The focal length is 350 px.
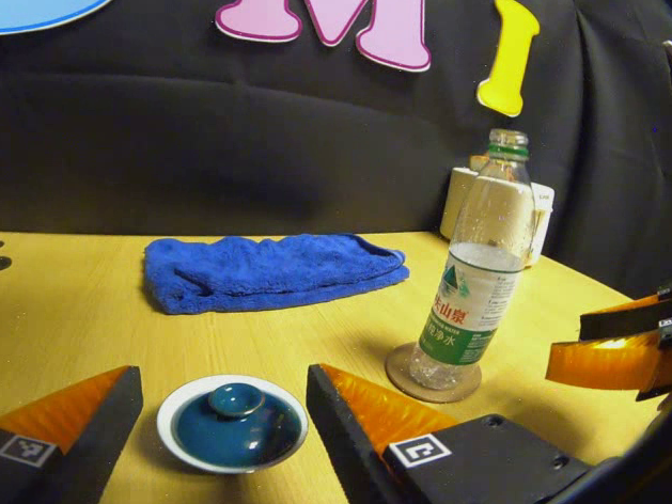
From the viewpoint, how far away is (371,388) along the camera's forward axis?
134 millimetres

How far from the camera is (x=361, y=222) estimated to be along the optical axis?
584 millimetres

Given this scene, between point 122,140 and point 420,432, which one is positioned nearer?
point 420,432

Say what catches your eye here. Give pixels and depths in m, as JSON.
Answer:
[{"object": "blue towel", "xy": [269, 271], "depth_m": 0.368}]

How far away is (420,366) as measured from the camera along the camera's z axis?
261 mm

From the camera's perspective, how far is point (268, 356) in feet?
0.903

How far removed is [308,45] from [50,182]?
1.334ft

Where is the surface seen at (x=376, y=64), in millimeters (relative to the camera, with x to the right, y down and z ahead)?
(79, -288, 417)

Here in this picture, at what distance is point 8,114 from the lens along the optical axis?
23.6cm

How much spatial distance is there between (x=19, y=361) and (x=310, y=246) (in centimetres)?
37.5

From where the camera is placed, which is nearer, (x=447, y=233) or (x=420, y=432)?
(x=420, y=432)

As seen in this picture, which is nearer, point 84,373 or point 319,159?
point 84,373

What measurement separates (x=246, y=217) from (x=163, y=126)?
0.641 ft

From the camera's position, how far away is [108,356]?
0.219 metres

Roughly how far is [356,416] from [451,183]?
0.585m

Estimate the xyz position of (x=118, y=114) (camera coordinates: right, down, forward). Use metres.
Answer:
(-0.249, -0.187, 0.313)

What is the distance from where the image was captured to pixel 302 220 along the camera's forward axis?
533 millimetres

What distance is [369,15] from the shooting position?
1.198 ft
